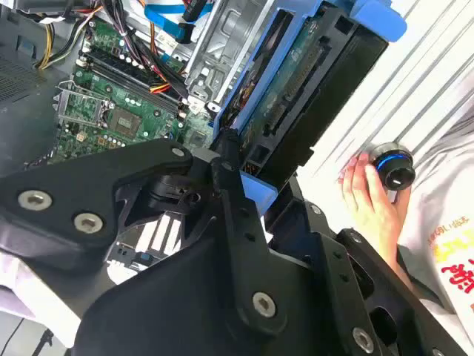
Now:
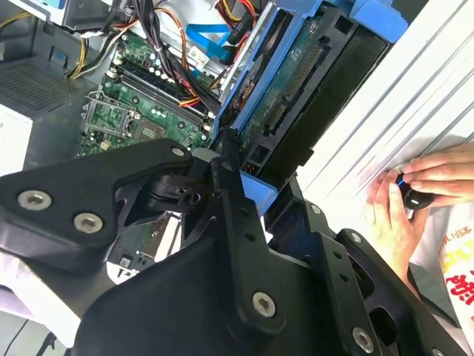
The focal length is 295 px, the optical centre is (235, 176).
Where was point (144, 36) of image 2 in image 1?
[111, 21]
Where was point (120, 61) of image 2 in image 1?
[88, 49]
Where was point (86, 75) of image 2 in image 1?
[55, 64]
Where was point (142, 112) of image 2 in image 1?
[116, 101]
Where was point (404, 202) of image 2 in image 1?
[383, 182]
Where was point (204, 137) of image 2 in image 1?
[180, 125]
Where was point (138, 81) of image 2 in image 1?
[109, 69]
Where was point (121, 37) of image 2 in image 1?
[88, 23]
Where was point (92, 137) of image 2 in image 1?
[67, 129]
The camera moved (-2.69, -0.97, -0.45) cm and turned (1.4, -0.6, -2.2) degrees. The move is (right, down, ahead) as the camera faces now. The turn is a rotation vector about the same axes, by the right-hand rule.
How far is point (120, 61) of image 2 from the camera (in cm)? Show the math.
Match in image 1: (88, 49)
Lens distortion: small
Without the rotation = (88, 49) rotated by (-1.4, 0.6, 2.2) degrees = (98, 53)
Disparity in x = 98 − 120 = -22 px
Pixels from centre = 98 − 235 = -137 px
Depth = (focal length × move right − pixels from centre × move ahead) / disparity = (295 × (-2.69) − (-137) × (-0.45)) / (-22) = (-793.55 − 61.65) / (-22) = -855.2 / (-22) = 38.9 cm
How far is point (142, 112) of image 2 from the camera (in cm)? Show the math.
Match in image 1: (116, 101)
Lens distortion: small
Without the rotation = (116, 101) rotated by (-1.4, 0.6, 2.2) degrees = (123, 105)
Disparity in x = 123 − 142 = -19 px
Pixels from centre = 123 − 235 = -112 px
Depth = (focal length × move right − pixels from centre × move ahead) / disparity = (295 × (-2.69) − (-112) × (-0.45)) / (-19) = (-793.55 − 50.4) / (-19) = -843.95 / (-19) = 44.4 cm
